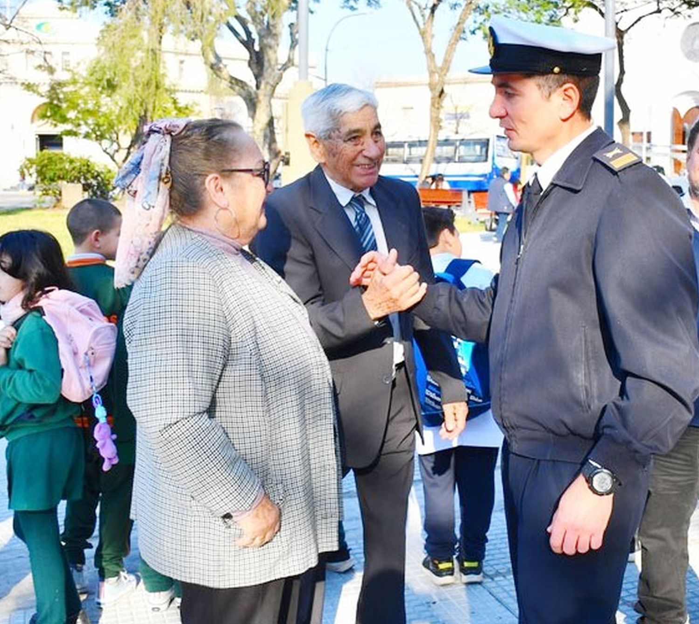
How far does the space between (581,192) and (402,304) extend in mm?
790

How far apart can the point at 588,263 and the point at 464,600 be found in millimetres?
2232

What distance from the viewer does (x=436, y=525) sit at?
4191 millimetres

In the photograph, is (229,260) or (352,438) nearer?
(229,260)

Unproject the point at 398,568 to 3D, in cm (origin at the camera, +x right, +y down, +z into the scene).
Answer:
(18, 93, 346)

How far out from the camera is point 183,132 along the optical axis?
8.07ft

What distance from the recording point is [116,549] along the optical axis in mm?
3994

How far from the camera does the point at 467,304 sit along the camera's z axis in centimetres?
286

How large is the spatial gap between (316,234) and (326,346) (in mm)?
428

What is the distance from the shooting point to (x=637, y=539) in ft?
13.4

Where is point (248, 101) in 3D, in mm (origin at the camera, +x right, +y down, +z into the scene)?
(-2619, -5469, 24799)

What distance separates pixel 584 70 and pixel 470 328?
0.84 m

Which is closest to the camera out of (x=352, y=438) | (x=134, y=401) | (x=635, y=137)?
(x=134, y=401)

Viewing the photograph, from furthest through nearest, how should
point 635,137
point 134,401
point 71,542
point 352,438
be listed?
point 635,137 > point 71,542 > point 352,438 > point 134,401

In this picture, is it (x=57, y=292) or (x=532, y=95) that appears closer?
(x=532, y=95)

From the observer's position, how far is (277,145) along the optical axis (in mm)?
29158

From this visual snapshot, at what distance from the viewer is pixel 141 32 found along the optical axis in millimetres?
23769

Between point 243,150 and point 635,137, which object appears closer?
point 243,150

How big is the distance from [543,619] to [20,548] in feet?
9.94

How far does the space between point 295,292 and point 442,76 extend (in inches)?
826

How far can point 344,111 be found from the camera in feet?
11.0

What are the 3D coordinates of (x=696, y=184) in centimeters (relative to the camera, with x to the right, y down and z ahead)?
(130, -48, 359)

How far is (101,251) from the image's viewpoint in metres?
4.29
